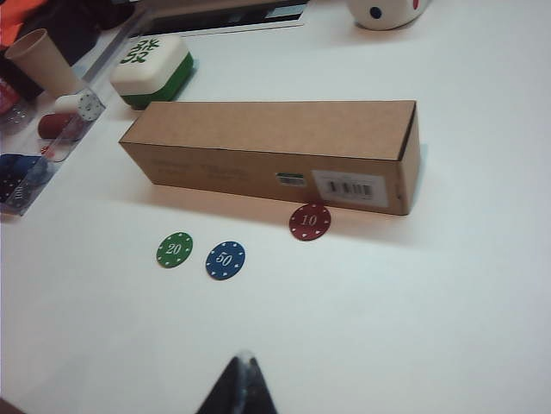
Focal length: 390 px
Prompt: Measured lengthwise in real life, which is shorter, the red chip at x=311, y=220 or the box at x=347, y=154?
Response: red chip

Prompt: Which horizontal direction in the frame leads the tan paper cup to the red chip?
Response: right

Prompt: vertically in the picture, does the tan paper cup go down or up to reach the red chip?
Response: down

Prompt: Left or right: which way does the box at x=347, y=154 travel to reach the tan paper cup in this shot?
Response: left

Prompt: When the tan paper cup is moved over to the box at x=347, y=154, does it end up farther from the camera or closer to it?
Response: closer

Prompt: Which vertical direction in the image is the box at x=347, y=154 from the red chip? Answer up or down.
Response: up

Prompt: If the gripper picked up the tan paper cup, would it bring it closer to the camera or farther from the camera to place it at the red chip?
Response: closer

